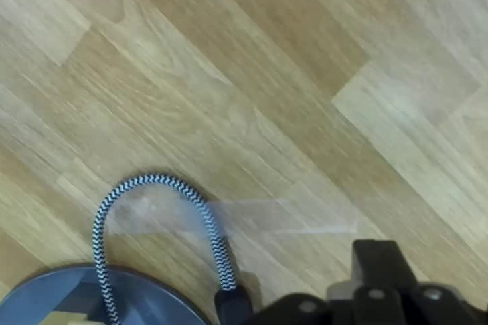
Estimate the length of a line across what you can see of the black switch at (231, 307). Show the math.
Real size ~ 2.0 cm
Endpoints: (215, 312), (252, 302)
Size in pixels = sqrt((252 - 215)**2 + (312 - 302)**2) = 38 px
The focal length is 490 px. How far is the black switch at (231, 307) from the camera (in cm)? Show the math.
Distance from the camera = focal length * real size / size in pixels = 490 * 2.0 / 38 = 25.8 cm
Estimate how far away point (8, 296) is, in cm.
26.7
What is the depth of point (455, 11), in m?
0.216
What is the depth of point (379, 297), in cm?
12.6
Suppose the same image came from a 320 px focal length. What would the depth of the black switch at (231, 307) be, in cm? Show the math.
Distance from the camera = focal length * real size / size in pixels = 320 * 2.0 / 38 = 16.8 cm
